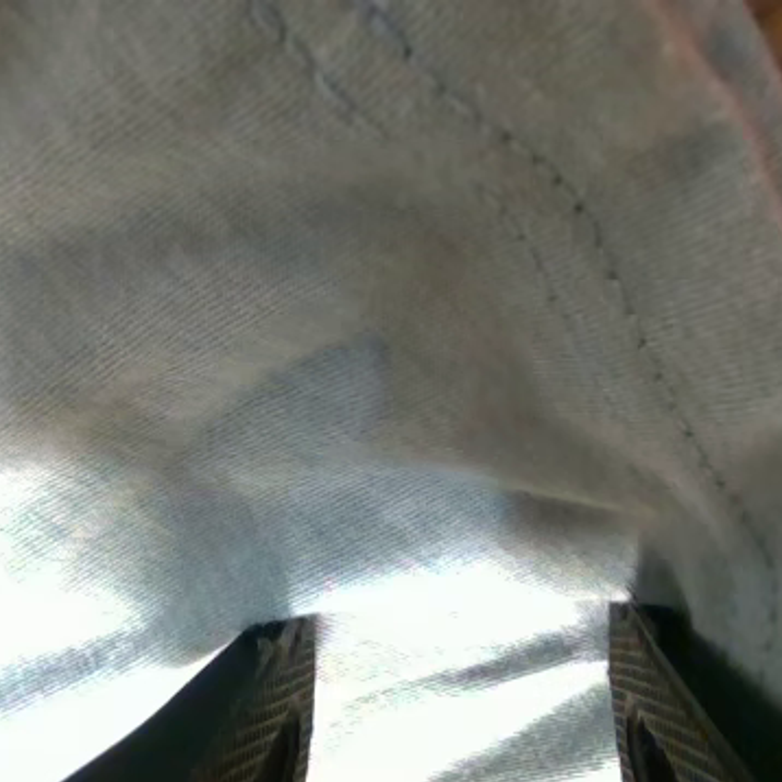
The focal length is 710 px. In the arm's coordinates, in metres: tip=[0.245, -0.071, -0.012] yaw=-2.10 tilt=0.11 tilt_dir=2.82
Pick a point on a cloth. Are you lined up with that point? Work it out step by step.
Cloth: pixel (204, 263)
Spot straight below the gripper: (455, 650)
Gap right in the picture ≈ -0.023 m
Gap up in the picture ≈ 0.055 m
Picture right, in the arm's axes = (cos(yaw), sin(yaw)) = (cos(-2.10), sin(-2.10)) = (-0.505, -0.863)
Picture up, in the arm's axes = (-sin(yaw), cos(yaw)) = (0.863, -0.505)
Move = gap right × picture right + gap up × picture up = -0.023 × (-0.505, -0.863) + 0.055 × (0.863, -0.505) = (0.059, -0.008) m
Target = tip + move = (0.245, -0.071) + (0.059, -0.008) = (0.304, -0.079) m
Distance to move = √(0.059² + (-0.008)²) = 0.060 m
Lined up (within 0.02 m)? 0.060 ≥ 0.02, so no
